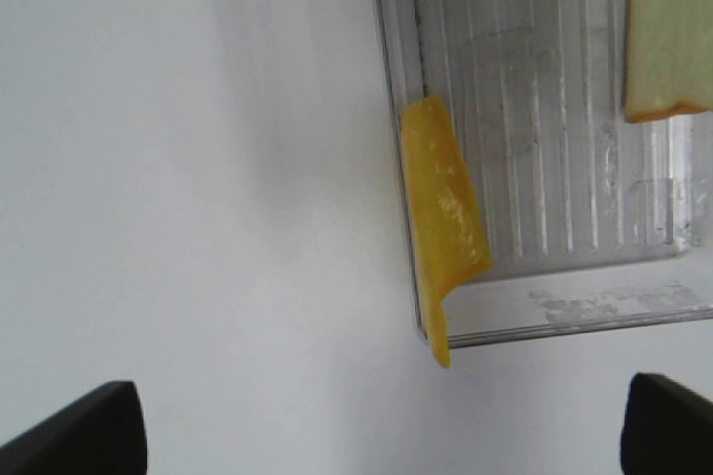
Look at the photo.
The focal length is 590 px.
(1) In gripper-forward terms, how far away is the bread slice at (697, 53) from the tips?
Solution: 10.9cm
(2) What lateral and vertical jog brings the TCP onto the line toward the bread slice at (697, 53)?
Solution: 10.6cm right and 6.7cm up
